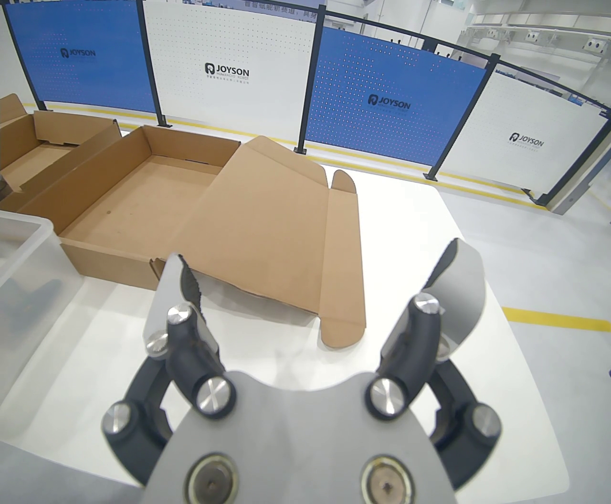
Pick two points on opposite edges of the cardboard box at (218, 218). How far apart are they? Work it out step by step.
Actual span: about 48.6 cm
Opposite edges: (67, 174), (361, 260)
Span in the image = sqrt((361 - 67)^2 + (260 - 174)^2) = 306 px
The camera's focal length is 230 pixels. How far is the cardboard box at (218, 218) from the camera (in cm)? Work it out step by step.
Distance = focal length * actual span / span in the image = 230 * 48.6 / 306 = 36.5 cm
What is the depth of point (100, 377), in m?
0.218
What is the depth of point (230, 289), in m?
0.311
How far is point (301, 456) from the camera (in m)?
0.049
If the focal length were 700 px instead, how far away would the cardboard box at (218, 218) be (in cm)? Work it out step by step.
Distance = focal length * actual span / span in the image = 700 * 48.6 / 306 = 111.2 cm
